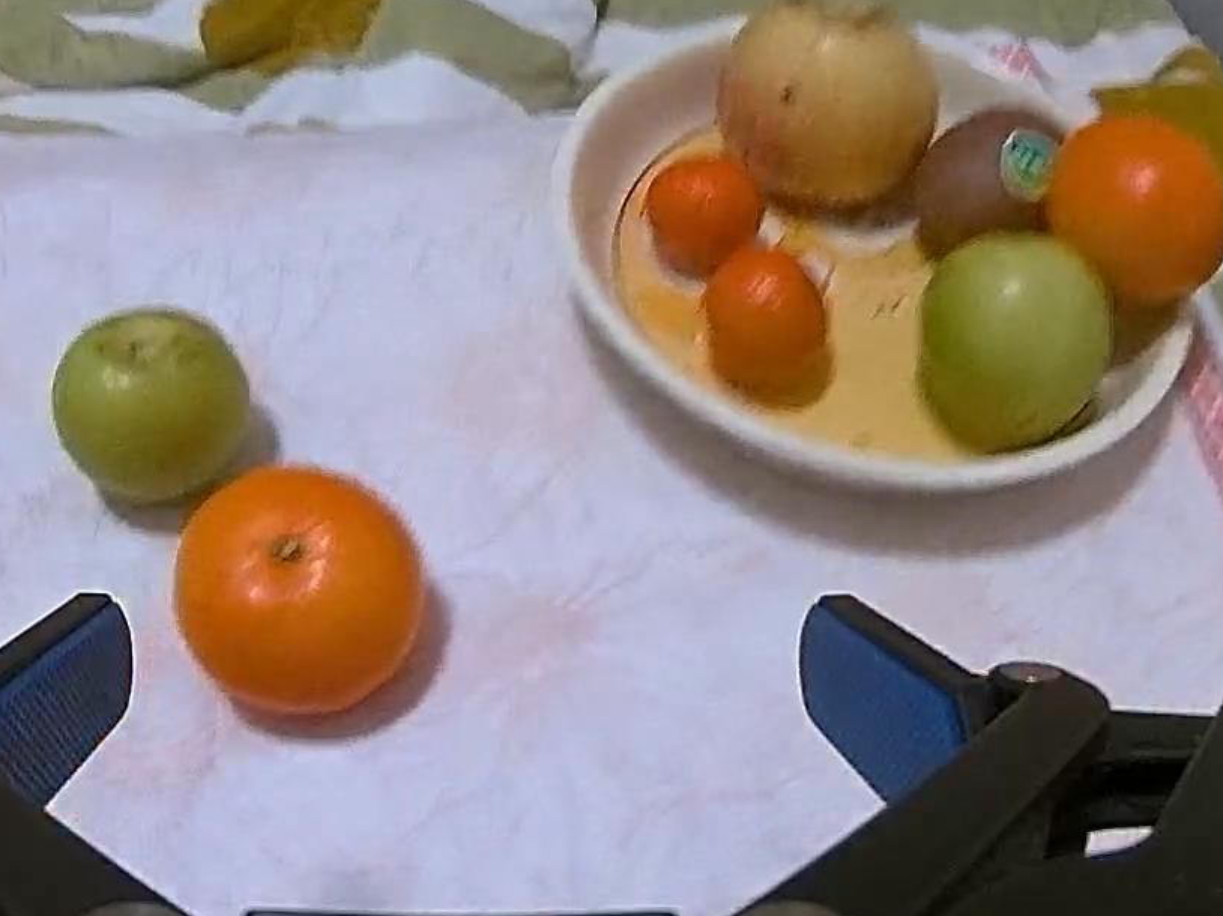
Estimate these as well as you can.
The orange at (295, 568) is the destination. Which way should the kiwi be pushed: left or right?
left
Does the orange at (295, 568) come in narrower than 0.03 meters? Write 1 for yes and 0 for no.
0
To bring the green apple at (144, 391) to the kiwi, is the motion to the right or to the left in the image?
right
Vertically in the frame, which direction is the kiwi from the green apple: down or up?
up
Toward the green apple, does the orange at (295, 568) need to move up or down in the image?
up
